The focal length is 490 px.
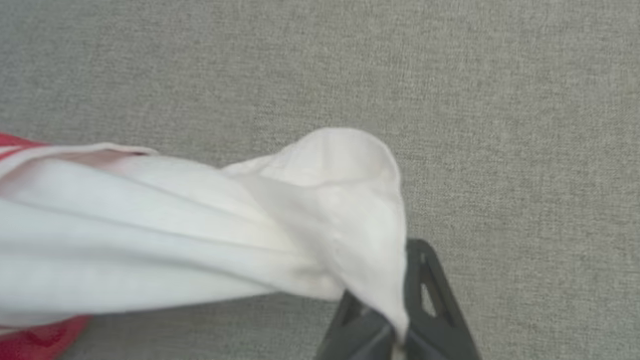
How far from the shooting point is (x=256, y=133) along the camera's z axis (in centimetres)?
21.9

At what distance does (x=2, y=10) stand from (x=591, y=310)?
0.318 m

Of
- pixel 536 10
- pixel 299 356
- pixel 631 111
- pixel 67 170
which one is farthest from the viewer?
pixel 536 10

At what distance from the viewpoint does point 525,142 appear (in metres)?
0.200

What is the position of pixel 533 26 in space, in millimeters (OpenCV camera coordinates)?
(102, -74, 226)

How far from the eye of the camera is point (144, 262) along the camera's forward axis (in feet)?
0.359

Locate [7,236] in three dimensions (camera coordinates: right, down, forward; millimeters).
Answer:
(-68, 12, 113)

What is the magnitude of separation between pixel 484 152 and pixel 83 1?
0.219 meters

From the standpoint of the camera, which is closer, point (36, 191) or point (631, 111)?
point (36, 191)

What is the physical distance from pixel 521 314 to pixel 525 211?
1.64 inches

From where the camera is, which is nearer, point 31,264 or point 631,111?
point 31,264

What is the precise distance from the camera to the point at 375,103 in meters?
0.218

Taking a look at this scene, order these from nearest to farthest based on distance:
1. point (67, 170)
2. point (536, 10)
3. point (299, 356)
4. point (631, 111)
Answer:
point (67, 170)
point (299, 356)
point (631, 111)
point (536, 10)

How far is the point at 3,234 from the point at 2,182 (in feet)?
0.038

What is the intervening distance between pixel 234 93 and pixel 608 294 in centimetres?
17.9

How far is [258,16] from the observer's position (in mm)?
250

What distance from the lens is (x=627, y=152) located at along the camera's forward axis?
19.3 cm

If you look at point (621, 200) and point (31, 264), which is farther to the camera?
point (621, 200)

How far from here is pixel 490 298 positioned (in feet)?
0.578

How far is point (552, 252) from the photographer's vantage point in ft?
0.590

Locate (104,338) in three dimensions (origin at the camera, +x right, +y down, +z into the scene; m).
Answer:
(-0.082, 0.061, 0.193)

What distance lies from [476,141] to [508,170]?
0.73 inches

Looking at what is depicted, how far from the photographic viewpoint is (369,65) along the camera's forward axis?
0.746 feet
